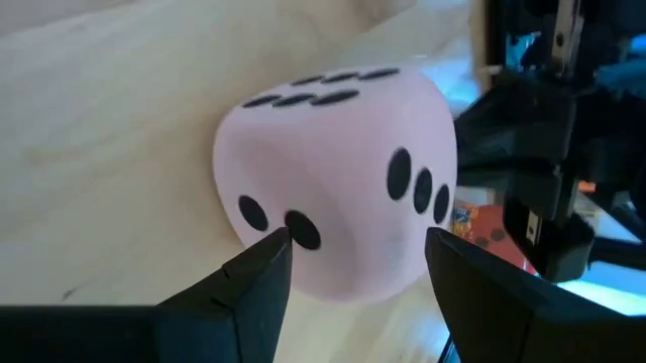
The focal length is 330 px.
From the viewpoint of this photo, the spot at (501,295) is 67 mm away.
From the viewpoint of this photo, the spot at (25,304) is 98 mm away.
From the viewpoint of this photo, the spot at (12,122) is 91 mm away.
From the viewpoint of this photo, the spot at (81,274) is 108 mm away.
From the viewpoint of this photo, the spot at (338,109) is 101 mm away.
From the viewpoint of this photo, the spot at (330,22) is 193 mm away.
